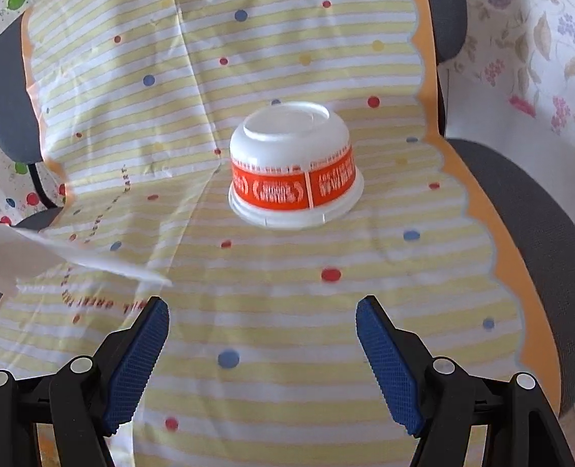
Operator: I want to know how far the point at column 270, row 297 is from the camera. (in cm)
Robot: 23.0
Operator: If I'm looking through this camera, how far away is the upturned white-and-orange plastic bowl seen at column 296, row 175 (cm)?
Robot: 25.4
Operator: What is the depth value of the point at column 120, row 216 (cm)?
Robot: 34.6
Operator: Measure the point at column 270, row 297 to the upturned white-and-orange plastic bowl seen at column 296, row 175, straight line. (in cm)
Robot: 9.9
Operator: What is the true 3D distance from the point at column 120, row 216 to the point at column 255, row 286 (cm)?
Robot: 21.7
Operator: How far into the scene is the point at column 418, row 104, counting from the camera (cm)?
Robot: 34.5
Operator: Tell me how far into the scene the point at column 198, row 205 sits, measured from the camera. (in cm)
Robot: 33.0
